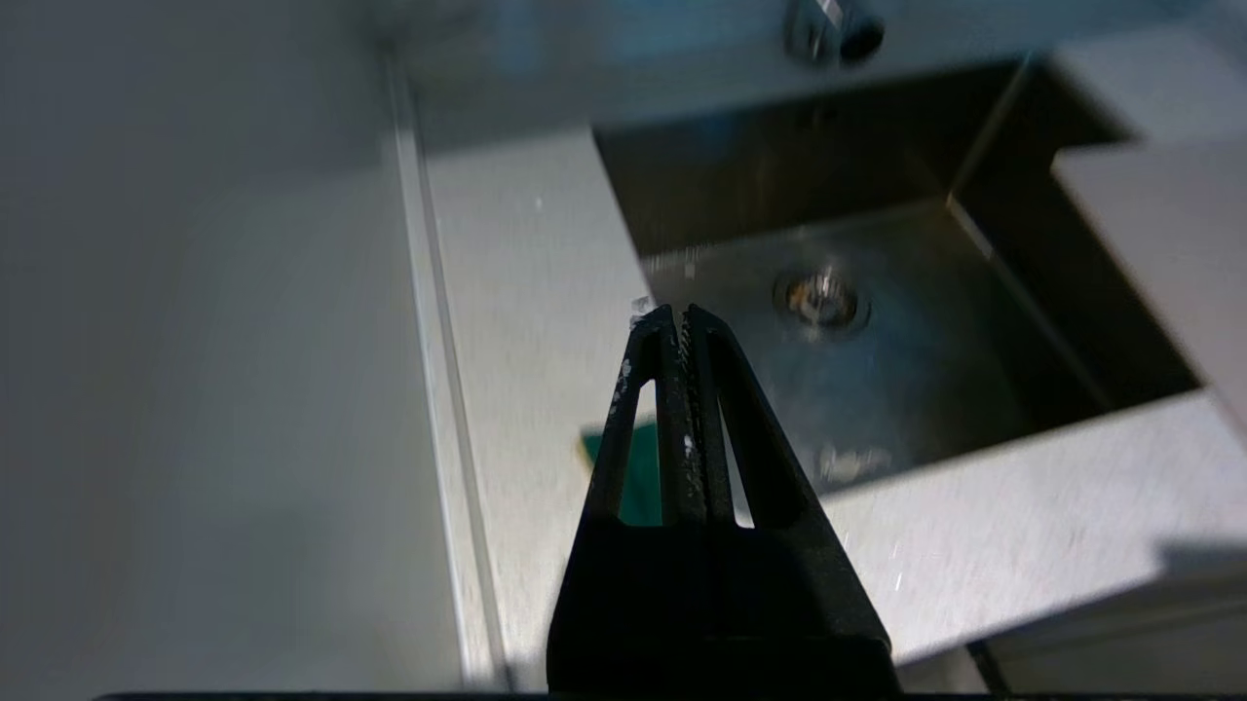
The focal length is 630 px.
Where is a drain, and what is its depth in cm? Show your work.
Pixel: (820, 298)
Opposite edges: (775, 282), (868, 311)
Span in pixels = √((868 − 775)² + (311 − 282)²) = 97 px
True span ≈ 11.8 cm
Depth = focal length × true span / span in pixels = 630 × 11.8 / 97 = 76.6 cm
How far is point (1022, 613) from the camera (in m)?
0.38
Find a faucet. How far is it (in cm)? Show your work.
Pixel: (833, 27)
Opposite edges: (785, 33), (883, 33)
Span in pixels = 883 − 785 = 98 px
True span ≈ 9.4 cm
Depth = focal length × true span / span in pixels = 630 × 9.4 / 98 = 60.4 cm
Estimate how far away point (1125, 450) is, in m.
0.45
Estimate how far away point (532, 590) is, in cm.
36.1
